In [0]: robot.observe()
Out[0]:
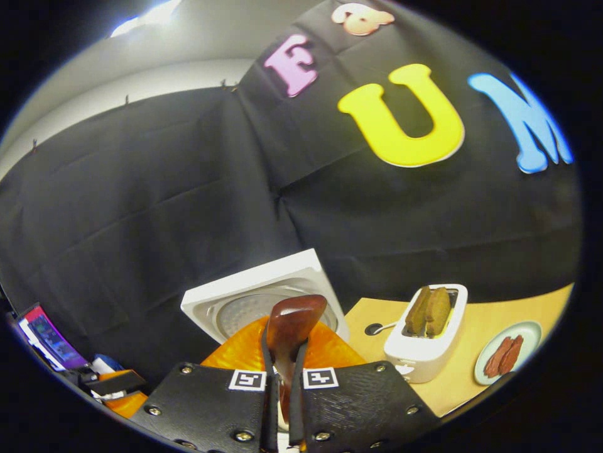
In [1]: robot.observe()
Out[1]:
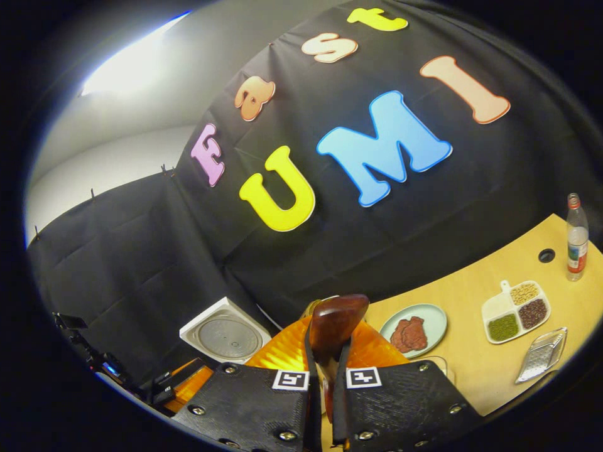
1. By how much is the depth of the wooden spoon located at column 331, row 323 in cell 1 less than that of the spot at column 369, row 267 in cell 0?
524 millimeters
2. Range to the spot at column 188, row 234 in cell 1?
964 millimeters
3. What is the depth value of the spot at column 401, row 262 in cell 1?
606 millimeters
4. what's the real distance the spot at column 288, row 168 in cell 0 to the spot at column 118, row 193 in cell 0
755 millimeters
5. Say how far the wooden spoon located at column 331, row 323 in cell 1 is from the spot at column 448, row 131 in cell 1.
621 millimeters
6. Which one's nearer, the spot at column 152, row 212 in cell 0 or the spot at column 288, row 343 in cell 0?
the spot at column 288, row 343 in cell 0
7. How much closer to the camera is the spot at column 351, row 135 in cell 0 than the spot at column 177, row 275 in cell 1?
451 millimeters
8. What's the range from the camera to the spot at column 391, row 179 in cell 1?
545 millimeters
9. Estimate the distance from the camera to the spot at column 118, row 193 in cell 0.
600 millimeters
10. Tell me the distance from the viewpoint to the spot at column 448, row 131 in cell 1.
397 millimeters
